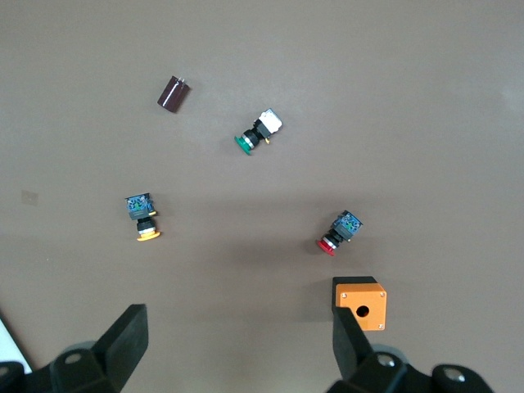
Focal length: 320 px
Width-wise, the dark purple block at 173,94 comes in at 32 mm.
